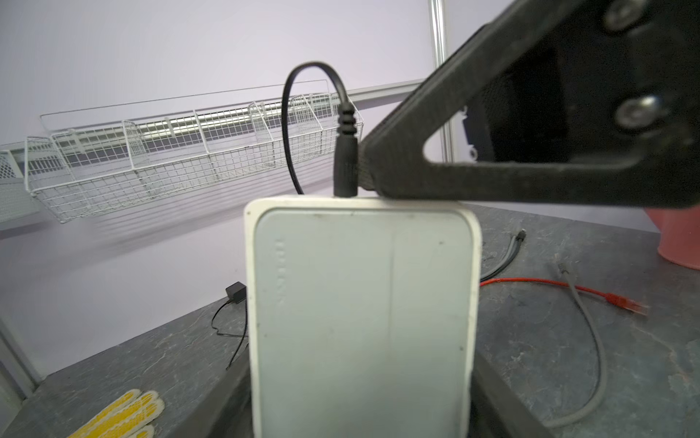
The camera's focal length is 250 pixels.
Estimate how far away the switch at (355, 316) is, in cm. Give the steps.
Actual size ≈ 6.5 cm
Endpoints: (248, 316), (477, 316)
Apparent size = 477 - 248 = 229 px
Distance from the camera = focal length * actual size / apparent size = 250 * 6.5 / 229 = 7.1 cm
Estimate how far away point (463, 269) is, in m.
0.069
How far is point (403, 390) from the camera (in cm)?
7.2
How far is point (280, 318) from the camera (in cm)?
7.0
